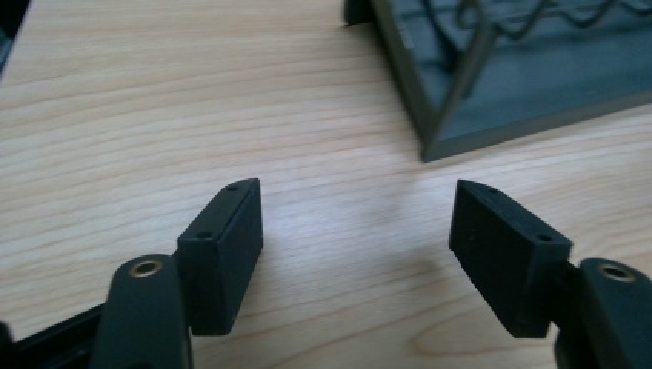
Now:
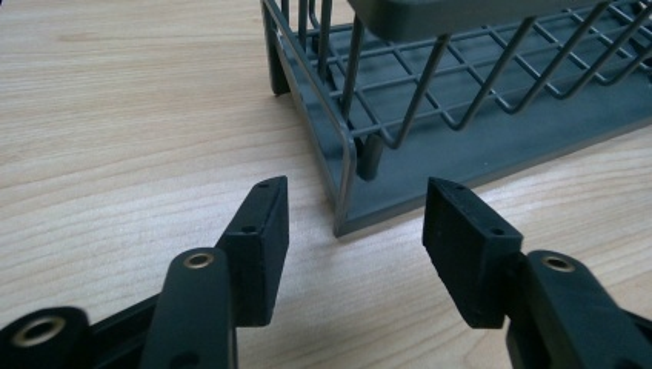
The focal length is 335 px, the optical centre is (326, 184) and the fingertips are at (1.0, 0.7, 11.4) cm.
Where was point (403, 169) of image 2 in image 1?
[502, 91]
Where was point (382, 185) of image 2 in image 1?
[480, 105]
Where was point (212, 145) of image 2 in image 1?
[280, 68]
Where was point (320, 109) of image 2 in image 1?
[417, 20]
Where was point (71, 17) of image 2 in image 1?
out of view
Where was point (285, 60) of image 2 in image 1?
out of view
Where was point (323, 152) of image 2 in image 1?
[419, 63]
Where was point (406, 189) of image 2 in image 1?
[506, 112]
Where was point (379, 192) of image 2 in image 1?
[476, 113]
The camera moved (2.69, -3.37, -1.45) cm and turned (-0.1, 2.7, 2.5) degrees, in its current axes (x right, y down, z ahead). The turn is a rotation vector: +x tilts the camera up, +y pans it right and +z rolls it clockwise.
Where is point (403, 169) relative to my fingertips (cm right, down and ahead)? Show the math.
Match in image 1: (502, 91)
Lens distortion: small
Without the rotation = (502, 91) rotated by (0.1, -2.7, -2.5) degrees = (478, 85)
Disparity in y = 85 - 169 = -84 px
Pixels from centre = 85 - 184 = -99 px
Depth = (focal length * move down - pixels from centre * move ahead) / disparity = (335 * (-3.37) - (-99) * (-1.45)) / (-84) = (-1128.95 - 143.55) / (-84) = -1272.5 / (-84) = 15.1 cm
Right of the camera = (x - centre x) * depth / focal length = (403 - 326) * 15.1 / 335 = 3.5 cm
Down from the camera = (y - centre y) * depth / focal length = (169 - 184) * 15.1 / 335 = -0.7 cm
Offset = (right, down, depth) - fingertips = (3.5, -0.7, 15.1) - (1.0, 0.7, 11.4) = (2.5, -1.4, 3.7) cm
Between the fingers? no
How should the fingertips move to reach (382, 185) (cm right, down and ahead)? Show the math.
Match in image 1: (480, 105)
Lens distortion: small
Without the rotation = (480, 105) rotated by (0.1, -2.7, -2.5) degrees = (458, 100)
Disparity in y = 100 - 185 = -85 px
Pixels from centre = 100 - 184 = -84 px
Depth = (focal length * move down - pixels from centre * move ahead) / disparity = (335 * (-3.37) - (-84) * (-1.45)) / (-85) = (-1128.95 - 121.8) / (-85) = -1250.75 / (-85) = 14.7 cm
Right of the camera = (x - centre x) * depth / focal length = (382 - 326) * 14.7 / 335 = 2.5 cm
Down from the camera = (y - centre y) * depth / focal length = (185 - 184) * 14.7 / 335 = 0.0 cm
Offset = (right, down, depth) - fingertips = (2.5, 0.0, 14.7) - (1.0, 0.7, 11.4) = (1.5, -0.7, 3.3) cm
Between the fingers? no
